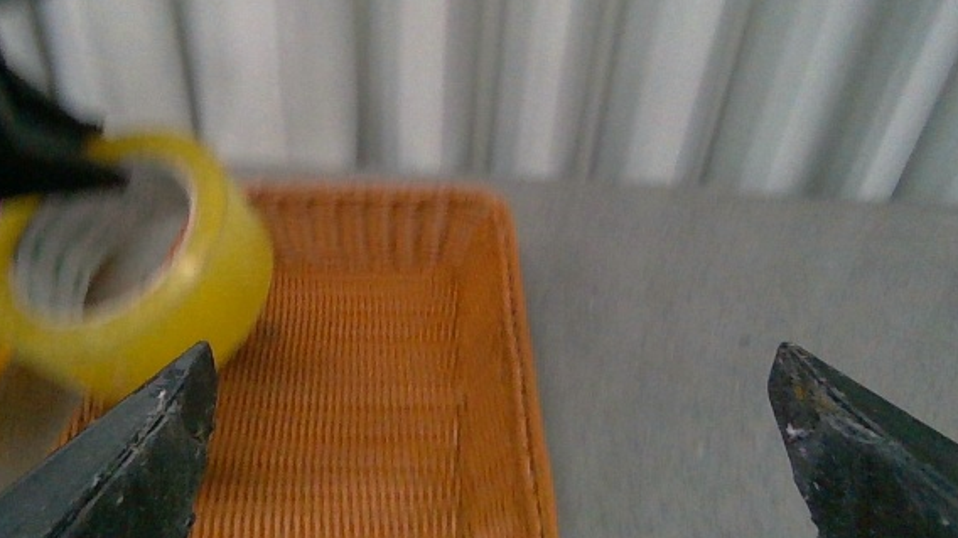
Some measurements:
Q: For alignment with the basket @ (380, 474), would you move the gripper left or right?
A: Going by the photo, left.
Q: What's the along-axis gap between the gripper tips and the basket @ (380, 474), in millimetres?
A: Around 181 millimetres to go.
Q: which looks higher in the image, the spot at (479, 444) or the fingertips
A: The fingertips are higher in the image.
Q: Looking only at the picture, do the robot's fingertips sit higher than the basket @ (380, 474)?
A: Yes.
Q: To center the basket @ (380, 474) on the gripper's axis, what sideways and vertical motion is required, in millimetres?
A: Go 34 millimetres left and 255 millimetres down.
